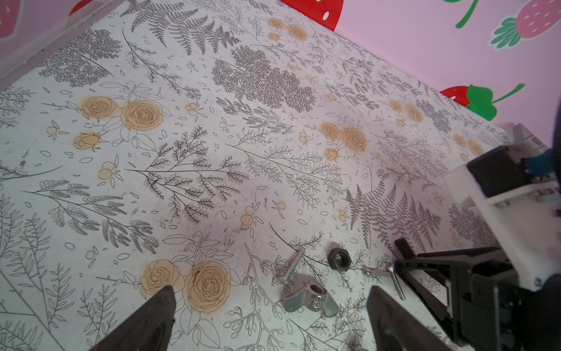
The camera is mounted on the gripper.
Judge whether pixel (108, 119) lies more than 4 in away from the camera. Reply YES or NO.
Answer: YES
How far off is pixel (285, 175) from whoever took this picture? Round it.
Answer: 9 in
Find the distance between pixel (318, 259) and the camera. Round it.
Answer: 8 in
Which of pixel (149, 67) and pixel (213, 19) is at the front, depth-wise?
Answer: pixel (149, 67)
